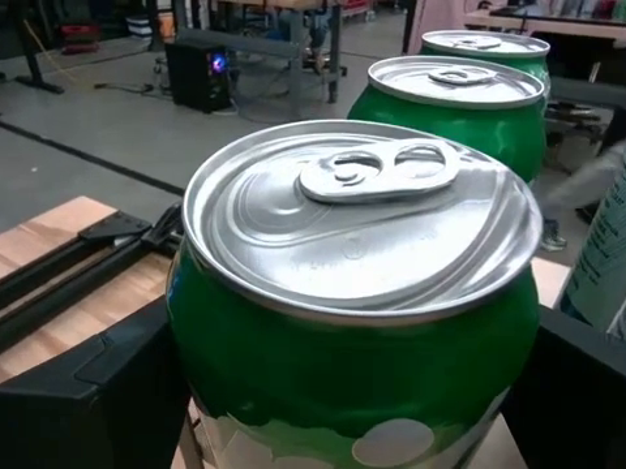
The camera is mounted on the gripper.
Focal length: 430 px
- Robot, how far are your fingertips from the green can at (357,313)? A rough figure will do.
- 0.06 metres
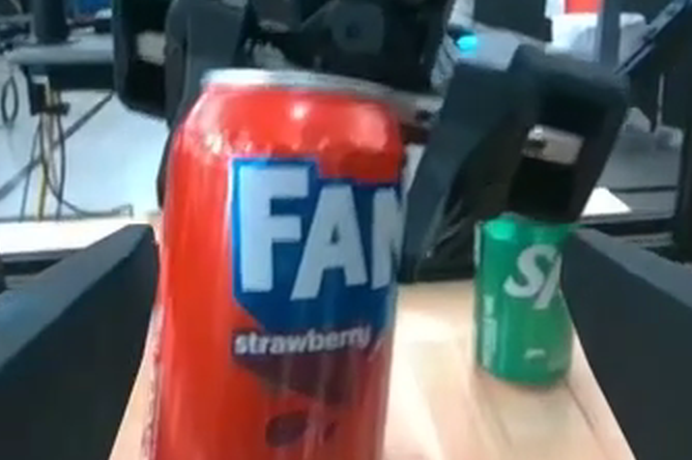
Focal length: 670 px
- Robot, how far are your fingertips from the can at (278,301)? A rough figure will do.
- 0.05 metres
